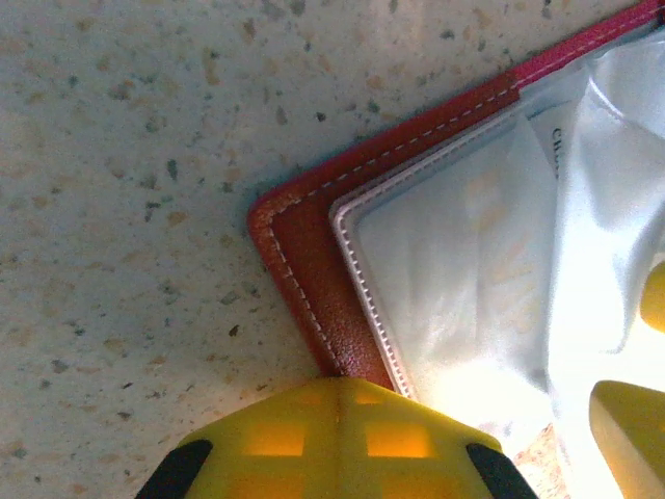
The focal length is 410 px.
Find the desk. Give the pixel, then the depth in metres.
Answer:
[125,156], 0.059 metres

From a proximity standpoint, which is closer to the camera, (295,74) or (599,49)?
(295,74)

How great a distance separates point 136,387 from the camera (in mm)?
73

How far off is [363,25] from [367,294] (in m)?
0.047

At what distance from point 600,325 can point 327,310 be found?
78mm

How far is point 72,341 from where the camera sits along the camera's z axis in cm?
6.5

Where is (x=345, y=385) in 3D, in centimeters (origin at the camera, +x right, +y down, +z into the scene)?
(0.3, 2.8, 8.3)

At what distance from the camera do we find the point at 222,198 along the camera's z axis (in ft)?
0.220

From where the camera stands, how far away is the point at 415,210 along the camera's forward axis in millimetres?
76

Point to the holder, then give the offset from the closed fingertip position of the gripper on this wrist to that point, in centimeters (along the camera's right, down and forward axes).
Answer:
[312, 260], offset (-0.5, -3.2, -1.9)

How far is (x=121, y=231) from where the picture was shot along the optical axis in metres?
0.062

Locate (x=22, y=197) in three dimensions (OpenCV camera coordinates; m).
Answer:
(-0.043, -0.007, 0.056)

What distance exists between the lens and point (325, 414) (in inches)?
2.82

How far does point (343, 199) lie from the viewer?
7.2 centimetres

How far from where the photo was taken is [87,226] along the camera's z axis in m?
0.060

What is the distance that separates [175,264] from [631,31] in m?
0.107

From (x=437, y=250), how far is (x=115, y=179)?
58 millimetres

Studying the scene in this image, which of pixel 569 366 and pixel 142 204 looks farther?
pixel 569 366

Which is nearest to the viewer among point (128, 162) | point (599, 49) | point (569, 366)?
point (128, 162)
